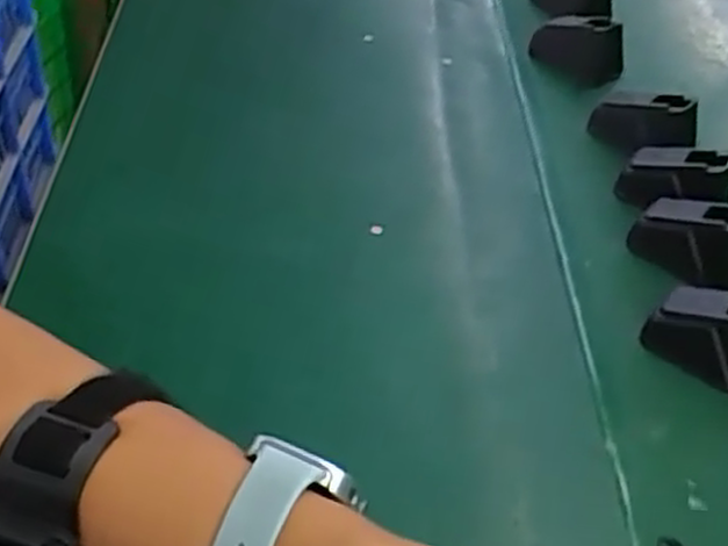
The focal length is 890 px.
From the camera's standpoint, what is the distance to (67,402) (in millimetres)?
326

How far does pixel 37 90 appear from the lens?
1.001 meters

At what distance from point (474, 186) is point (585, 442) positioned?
179 millimetres

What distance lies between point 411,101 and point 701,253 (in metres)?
0.215

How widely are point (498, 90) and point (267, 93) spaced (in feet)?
0.537

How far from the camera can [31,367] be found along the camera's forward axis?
337 millimetres

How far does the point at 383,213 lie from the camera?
533 mm

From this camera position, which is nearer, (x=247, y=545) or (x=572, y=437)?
(x=247, y=545)

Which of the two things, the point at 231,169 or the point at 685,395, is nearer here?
the point at 685,395

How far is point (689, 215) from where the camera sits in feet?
1.706

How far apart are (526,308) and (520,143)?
0.490 feet

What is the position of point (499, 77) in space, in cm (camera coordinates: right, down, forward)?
(9.8, -14.1, 64.5)

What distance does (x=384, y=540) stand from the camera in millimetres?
291

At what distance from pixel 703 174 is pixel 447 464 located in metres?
0.249

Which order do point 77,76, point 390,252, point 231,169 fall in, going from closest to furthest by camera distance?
point 390,252
point 231,169
point 77,76

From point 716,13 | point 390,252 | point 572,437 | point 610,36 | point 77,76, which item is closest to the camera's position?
point 572,437

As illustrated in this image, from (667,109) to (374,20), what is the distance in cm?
23.8

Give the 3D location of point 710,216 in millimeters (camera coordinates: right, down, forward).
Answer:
(198, -32, 513)

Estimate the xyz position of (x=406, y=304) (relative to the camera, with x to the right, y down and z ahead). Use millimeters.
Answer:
(24, 18, 491)

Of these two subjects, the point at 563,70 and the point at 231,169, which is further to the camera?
the point at 563,70

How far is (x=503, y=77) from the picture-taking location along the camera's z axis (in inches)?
25.44

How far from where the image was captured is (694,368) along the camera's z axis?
46.4 centimetres

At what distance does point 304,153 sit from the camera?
0.584m
